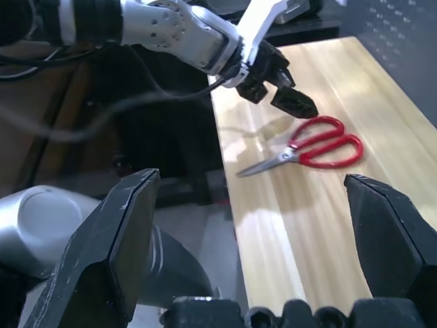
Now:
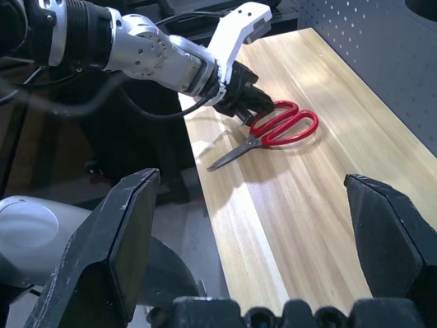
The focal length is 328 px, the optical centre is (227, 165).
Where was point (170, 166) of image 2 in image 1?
[195, 165]
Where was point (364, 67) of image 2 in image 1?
[411, 81]
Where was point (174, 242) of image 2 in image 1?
[193, 243]
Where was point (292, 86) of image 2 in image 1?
[331, 96]
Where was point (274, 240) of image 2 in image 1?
[301, 256]
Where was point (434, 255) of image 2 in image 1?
on the gripper
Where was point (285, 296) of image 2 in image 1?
hidden
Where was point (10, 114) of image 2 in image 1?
[47, 103]
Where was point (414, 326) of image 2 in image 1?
on the gripper
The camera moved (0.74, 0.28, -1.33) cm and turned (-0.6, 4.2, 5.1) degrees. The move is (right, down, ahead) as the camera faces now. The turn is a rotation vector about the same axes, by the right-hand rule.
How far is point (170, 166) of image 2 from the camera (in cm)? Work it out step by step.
Same point in image 1: (195, 165)
Lens distortion: small
With the camera's turn undone = (195, 165) rotated by (0.6, -4.2, -5.1) degrees = (171, 166)
Disparity in x = 171 - 170 = 1 px, too small to triangulate
Estimated depth ~ 96.2 cm
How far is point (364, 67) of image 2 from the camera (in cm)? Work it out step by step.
Same point in image 1: (411, 81)
Lens distortion: small
With the camera's turn undone = (411, 81) rotated by (0.6, -4.2, -5.1) degrees = (373, 66)
Disparity in x = 373 - 364 = 9 px, too small to triangulate
Estimated depth ~ 50.4 cm
